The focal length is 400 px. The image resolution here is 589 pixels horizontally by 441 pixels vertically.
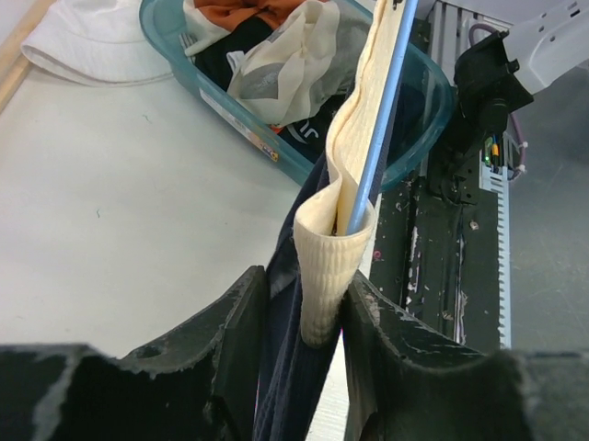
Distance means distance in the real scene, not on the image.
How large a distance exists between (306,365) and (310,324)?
0.01 meters

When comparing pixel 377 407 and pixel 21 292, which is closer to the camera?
pixel 377 407

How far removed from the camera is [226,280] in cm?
42.6

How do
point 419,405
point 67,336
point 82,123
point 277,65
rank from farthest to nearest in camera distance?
point 82,123
point 277,65
point 67,336
point 419,405

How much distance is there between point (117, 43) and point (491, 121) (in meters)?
0.47

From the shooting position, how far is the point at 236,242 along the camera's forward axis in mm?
446

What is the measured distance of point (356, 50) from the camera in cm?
43.2

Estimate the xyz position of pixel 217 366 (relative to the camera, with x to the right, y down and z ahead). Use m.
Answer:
(-0.013, 0.026, 0.070)

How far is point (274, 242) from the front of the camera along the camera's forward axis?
45.3 cm

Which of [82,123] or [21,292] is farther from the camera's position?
[82,123]

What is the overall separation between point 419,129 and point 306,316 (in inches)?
16.06

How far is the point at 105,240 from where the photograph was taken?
1.392ft

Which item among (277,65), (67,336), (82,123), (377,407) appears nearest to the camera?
(377,407)

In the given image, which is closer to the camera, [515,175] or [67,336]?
[67,336]

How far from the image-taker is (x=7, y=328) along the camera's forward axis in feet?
1.23

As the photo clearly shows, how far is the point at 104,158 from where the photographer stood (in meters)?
0.46

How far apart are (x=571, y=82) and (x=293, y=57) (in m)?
0.53

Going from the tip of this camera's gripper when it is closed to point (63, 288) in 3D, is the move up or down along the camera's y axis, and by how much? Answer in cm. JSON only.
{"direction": "down", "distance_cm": 4.9}

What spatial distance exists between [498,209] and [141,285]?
1.467 feet

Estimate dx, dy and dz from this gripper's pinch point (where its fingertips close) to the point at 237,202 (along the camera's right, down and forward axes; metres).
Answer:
(-0.069, -0.040, 0.318)

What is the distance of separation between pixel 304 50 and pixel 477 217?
0.30 m

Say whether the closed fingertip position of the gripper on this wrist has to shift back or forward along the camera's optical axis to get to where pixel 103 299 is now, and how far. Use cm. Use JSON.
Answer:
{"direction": "forward", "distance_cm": 24.9}

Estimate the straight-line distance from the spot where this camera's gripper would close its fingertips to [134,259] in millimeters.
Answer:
320

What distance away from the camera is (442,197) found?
0.51 metres

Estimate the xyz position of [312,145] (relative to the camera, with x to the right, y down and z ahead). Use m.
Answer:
(0.021, -0.086, 0.460)

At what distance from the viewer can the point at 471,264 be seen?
0.48 meters

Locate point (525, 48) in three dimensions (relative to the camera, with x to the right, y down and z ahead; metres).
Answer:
(0.239, -0.178, 0.401)
